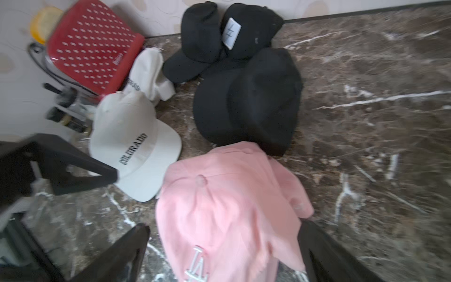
<question>11 centimeters forward along the gripper axis — would that still leave it short of the black cap @ (246, 101)? Answer yes or no.</question>
<answer>Yes</answer>
<question>For alignment with the black cap @ (246, 101), is a rightward move of the end effector required? Answer yes or no.</question>
<answer>Yes</answer>
<question>Along the tool's pointing axis, how far past the tip is the pink cap @ (232, 203)?</question>
<answer>About 7.6 centimeters</answer>
<question>Estimate the left/right move needed to align the gripper with the pink cap @ (232, 203).</question>
<answer>Right: 0.8 centimeters</answer>
<question>need the TCP aimed at the black cap @ (246, 101), camera frame up or down?</question>
<answer>Up</answer>
